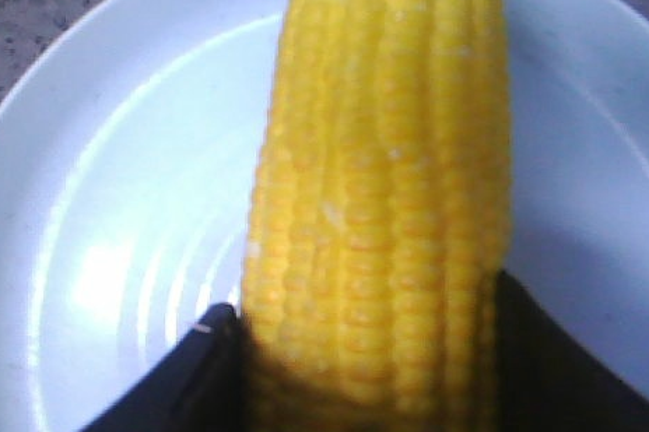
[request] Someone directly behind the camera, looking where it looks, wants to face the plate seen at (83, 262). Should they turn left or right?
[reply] left
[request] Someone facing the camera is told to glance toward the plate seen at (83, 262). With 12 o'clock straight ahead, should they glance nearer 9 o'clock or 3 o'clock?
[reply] 3 o'clock
